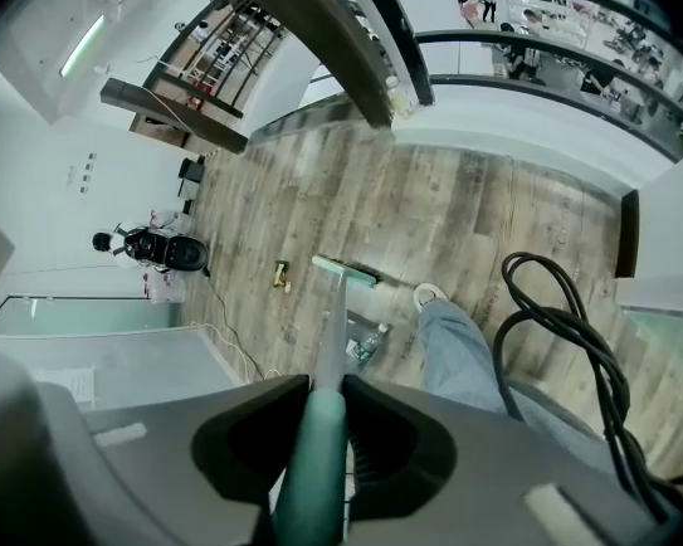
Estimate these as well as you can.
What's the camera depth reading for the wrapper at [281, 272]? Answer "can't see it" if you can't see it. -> around 114.1 cm
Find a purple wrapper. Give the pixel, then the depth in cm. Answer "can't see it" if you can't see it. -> can't see it
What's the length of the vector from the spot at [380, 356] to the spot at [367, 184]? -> around 82.2 cm
